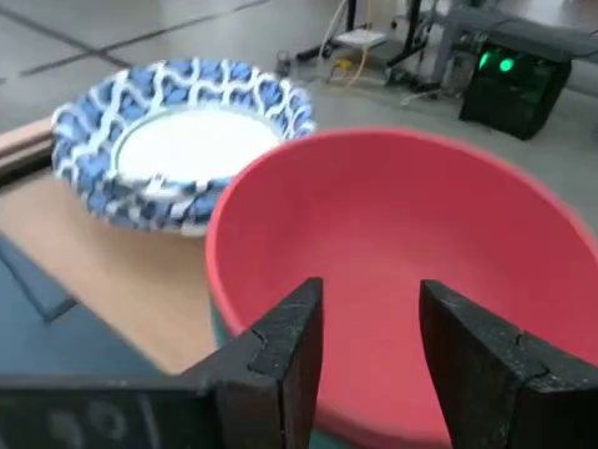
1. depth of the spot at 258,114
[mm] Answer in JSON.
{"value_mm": 358}
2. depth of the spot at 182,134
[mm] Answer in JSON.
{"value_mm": 349}
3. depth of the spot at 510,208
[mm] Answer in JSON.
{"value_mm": 211}
